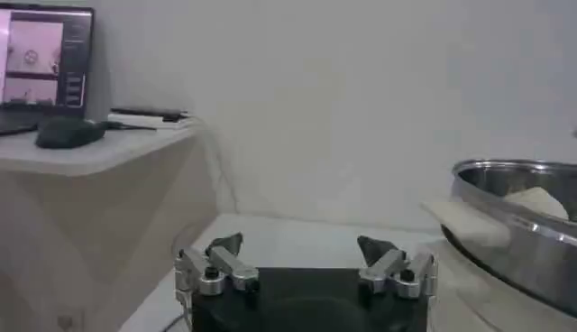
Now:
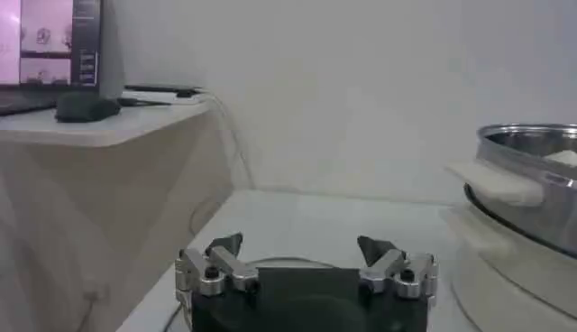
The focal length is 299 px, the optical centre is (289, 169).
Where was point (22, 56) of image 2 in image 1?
[8, 75]
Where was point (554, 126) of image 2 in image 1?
[524, 162]
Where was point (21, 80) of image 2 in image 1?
[5, 100]
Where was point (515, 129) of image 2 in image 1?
[488, 164]
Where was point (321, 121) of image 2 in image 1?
[306, 147]
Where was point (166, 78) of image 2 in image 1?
[153, 101]
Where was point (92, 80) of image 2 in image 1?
[78, 102]
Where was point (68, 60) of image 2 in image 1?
[55, 82]
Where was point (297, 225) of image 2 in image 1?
[280, 253]
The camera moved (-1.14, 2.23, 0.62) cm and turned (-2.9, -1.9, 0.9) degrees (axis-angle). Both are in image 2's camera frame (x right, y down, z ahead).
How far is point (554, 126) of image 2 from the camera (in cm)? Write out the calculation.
Same point in image 1: (524, 162)
Lens distortion: small
With the camera's turn undone = (524, 162) rotated by (2.9, 1.9, -0.9) degrees = (541, 143)
Shift in y = 143 - 126 = 17 px
Pixels from centre = 143 - 169 = -26 px
Depth = (focal length × move down - pixels from centre × move ahead) / shift = (299 × 2.23 - (-26) × 0.62) / 17 = (666.77 - (-16.12)) / 17 = 682.89 / 17 = 40.2 cm
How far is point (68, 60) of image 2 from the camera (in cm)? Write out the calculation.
Same point in image 1: (55, 82)
Lens distortion: small
With the camera's turn undone = (55, 82) rotated by (2.9, 1.9, -0.9) degrees = (66, 71)
Shift in y = 71 - 60 = 11 px
Pixels from centre = 71 - 169 = -98 px
Depth = (focal length × move down - pixels from centre × move ahead) / shift = (299 × 2.23 - (-98) × 0.62) / 11 = (666.77 - (-60.76)) / 11 = 727.53 / 11 = 66.1 cm
